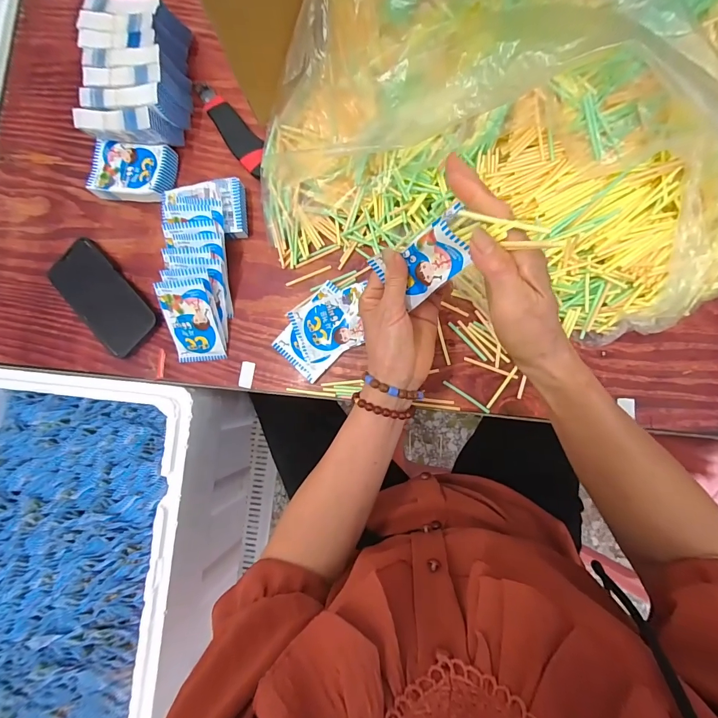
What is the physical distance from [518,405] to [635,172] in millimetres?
263

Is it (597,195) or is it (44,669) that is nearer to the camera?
(597,195)

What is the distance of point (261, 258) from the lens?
490 mm

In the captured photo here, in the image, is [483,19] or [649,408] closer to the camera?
[483,19]

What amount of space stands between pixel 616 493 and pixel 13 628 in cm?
86.3

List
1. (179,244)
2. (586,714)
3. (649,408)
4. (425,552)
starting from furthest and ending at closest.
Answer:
(179,244), (649,408), (425,552), (586,714)

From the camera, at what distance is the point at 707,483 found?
0.563 meters

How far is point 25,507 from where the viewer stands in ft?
1.961

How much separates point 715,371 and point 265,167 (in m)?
0.559

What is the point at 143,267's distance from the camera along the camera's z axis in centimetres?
50.9

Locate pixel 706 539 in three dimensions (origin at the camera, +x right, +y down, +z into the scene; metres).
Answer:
(0.258, 0.134, 0.277)

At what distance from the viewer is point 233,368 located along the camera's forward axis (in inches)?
18.85

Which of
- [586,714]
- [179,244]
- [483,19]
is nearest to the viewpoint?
[586,714]

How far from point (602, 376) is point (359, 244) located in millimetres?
317

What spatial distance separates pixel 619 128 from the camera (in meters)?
0.360

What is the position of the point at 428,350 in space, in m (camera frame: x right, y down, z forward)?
(0.066, -0.008, 0.355)

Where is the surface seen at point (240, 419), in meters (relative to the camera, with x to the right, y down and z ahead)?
(-0.192, 0.098, 0.606)

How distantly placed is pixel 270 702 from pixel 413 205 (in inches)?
17.35

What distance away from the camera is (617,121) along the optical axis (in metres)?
0.359

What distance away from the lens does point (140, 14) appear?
0.460 metres

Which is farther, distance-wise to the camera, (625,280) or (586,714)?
(625,280)

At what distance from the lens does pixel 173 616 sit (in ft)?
1.523

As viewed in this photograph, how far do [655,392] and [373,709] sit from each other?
0.409 meters
